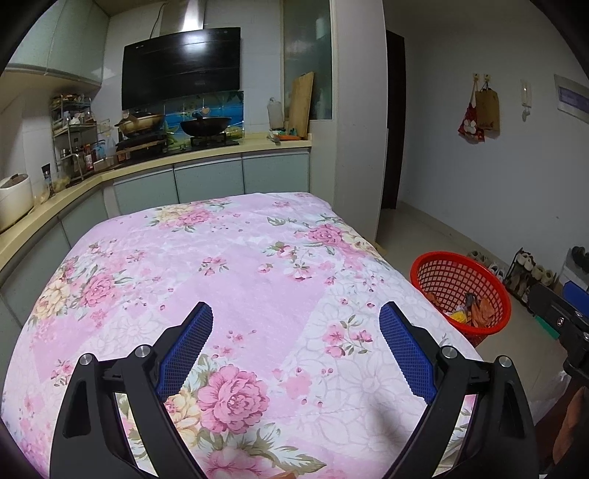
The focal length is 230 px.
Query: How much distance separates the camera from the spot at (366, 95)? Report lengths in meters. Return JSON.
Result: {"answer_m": 0.872}
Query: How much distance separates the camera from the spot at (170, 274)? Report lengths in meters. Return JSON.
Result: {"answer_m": 0.308}
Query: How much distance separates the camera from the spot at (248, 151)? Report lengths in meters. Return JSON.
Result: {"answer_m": 1.091}
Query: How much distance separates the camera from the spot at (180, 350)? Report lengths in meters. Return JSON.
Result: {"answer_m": 0.073}
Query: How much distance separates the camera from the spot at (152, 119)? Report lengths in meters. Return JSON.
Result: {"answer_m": 0.966}
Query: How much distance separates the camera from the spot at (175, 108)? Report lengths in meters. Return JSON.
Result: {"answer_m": 1.237}
